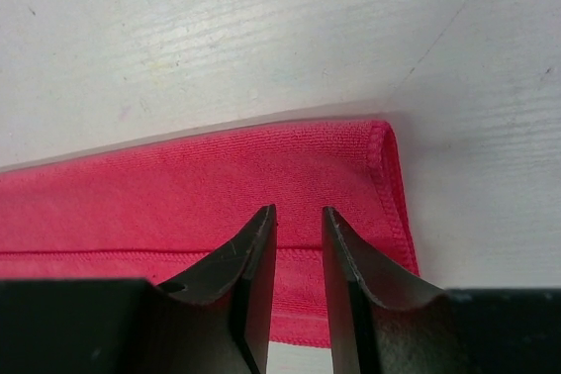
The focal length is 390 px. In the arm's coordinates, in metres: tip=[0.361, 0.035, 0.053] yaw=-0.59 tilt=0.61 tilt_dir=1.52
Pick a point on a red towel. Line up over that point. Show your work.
Red towel: pixel (142, 211)
Where the gripper would land: (325, 181)
Offset right in the picture ≈ -0.114 m
Offset up in the picture ≈ -0.037 m
Picture right, in the arm's axes = (cos(yaw), sin(yaw)) = (cos(-0.59), sin(-0.59)) = (0.831, -0.556)
Picture up, in the arm's axes = (-sin(yaw), cos(yaw)) = (0.556, 0.831)
Move = offset right × picture right + offset up × picture up = -0.114 × (0.831, -0.556) + (-0.037) × (0.556, 0.831) = (-0.115, 0.033) m
Target = tip + move = (0.361, 0.035) + (-0.115, 0.033) = (0.246, 0.068) m
Length of the move = √((-0.115)² + 0.033²) = 0.120 m
Already lined up (within 0.02 m)? 0.120 ≥ 0.02, so no
